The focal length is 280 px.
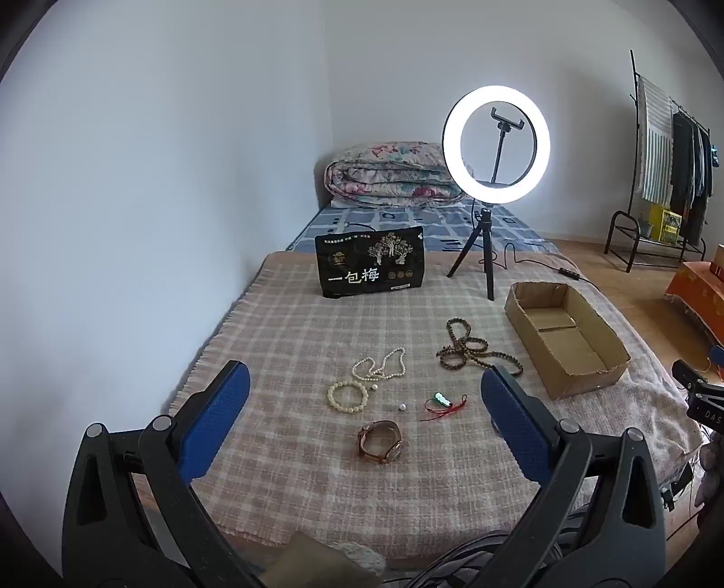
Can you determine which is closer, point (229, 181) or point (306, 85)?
point (229, 181)

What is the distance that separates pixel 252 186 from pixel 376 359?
1.823ft

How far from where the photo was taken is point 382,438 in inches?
12.84

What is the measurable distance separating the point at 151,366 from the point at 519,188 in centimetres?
78.5

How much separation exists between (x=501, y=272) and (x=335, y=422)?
1.933ft

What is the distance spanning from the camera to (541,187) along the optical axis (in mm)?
1658

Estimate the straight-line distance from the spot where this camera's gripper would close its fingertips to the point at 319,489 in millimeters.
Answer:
249

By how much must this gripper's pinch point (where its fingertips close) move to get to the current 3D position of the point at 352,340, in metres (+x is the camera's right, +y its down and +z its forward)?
(-0.019, 0.065, 0.366)

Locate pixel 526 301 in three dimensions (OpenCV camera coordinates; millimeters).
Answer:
(352, 36, 529)

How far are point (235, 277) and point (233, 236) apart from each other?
10.0 cm

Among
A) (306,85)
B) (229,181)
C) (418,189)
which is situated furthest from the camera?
(418,189)

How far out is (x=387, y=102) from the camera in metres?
1.50

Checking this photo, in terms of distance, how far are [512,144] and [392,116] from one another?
2.820ft

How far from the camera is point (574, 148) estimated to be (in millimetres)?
1451

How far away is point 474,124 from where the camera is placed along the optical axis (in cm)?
153.0

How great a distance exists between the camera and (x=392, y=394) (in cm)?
39.0

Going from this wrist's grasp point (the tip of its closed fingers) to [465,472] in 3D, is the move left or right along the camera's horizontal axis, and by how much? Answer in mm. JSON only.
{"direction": "right", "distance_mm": 125}

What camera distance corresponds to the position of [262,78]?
62.9 centimetres

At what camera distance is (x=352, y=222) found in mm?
1169

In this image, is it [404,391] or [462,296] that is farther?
[462,296]

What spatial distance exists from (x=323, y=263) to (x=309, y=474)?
418 mm

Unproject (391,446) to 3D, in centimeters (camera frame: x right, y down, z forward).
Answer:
(3.6, 20.8, 31.5)

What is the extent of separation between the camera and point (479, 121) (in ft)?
4.97

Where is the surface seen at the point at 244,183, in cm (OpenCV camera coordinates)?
(-30.5, -26.2, 64.1)

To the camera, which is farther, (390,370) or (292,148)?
(292,148)

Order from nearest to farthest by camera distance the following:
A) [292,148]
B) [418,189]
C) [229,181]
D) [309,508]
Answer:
1. [309,508]
2. [229,181]
3. [292,148]
4. [418,189]

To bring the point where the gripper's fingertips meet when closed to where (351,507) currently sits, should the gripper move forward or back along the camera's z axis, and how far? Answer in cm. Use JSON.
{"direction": "forward", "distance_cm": 11.1}
